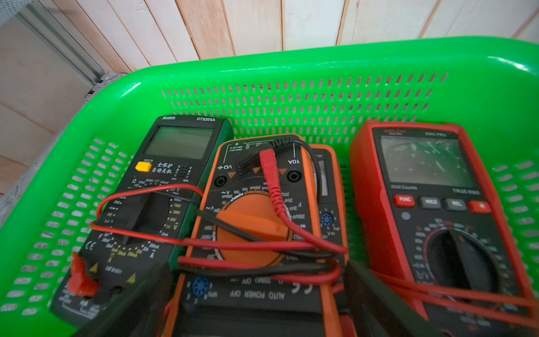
(1) Sorting the dark green multimeter near (153, 209) and the red multimeter near (431, 204) by pixel x in descending order, which comes first, the dark green multimeter near (153, 209) or the red multimeter near (431, 204)?
(A) the dark green multimeter
(B) the red multimeter
Solution: (B)
(2) If the robot visits the dark green multimeter near (153, 209) first and then the orange multimeter near (257, 221), which way does it travel between them, left or right?
(A) left
(B) right
Solution: (B)
(3) If a cover slid in from the right edge of the image, would the orange multimeter near (257, 221) be hidden after or before the red multimeter near (431, 204)?
(A) before
(B) after
Solution: (B)
